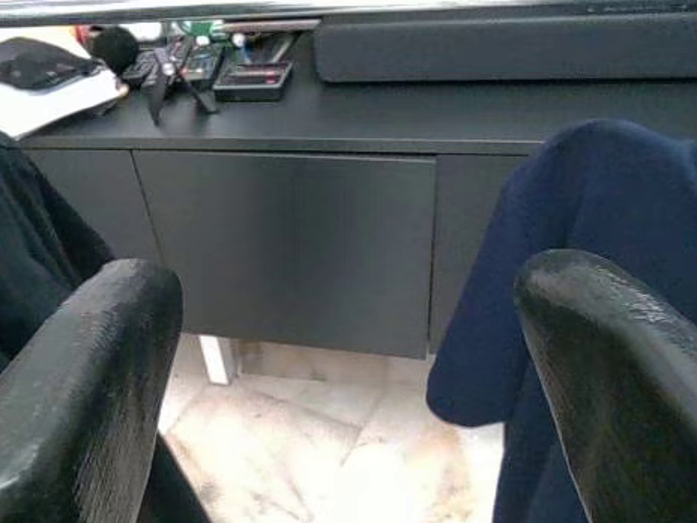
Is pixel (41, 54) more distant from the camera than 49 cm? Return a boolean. True
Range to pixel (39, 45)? 83.7 cm
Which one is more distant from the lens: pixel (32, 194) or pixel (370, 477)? Pixel (370, 477)
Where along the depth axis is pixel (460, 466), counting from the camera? 97.5 cm
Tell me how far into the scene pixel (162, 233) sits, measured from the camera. 80.7 cm
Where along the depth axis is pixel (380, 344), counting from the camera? 85.3 cm
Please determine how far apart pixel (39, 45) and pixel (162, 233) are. 33.5 cm
